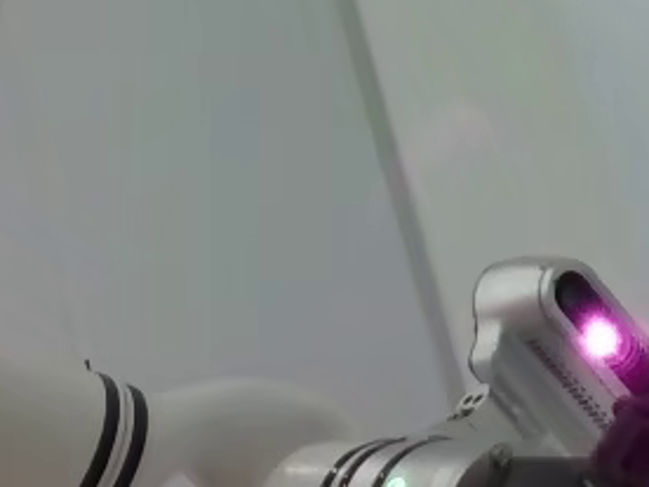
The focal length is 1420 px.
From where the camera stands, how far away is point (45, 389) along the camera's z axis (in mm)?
504

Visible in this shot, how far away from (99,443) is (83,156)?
0.992 m

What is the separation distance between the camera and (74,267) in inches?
57.10

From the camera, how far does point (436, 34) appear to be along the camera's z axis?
52.04 inches

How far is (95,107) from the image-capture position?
4.862 feet

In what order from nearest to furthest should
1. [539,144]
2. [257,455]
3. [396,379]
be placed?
[257,455] < [539,144] < [396,379]

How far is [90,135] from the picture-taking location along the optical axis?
147.6cm

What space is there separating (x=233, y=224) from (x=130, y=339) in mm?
155

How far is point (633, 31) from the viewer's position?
98.9 cm

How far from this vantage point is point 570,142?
1.118m

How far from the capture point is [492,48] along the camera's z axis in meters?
1.216

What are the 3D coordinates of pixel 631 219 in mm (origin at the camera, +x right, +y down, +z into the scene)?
(229, -17, 1052)

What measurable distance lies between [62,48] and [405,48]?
1.180 feet

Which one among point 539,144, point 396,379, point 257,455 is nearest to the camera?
point 257,455

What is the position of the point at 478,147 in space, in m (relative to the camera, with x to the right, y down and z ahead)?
(0.141, -0.088, 1.291)

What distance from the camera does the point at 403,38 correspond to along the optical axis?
1.409 meters

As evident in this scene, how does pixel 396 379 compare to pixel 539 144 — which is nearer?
pixel 539 144

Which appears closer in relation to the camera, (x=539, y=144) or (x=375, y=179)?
(x=539, y=144)

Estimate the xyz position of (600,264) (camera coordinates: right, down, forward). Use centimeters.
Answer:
(21.9, 1.7, 111.8)

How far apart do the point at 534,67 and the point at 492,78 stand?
0.287 feet

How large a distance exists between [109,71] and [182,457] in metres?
1.037

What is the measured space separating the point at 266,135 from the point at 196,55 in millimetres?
113
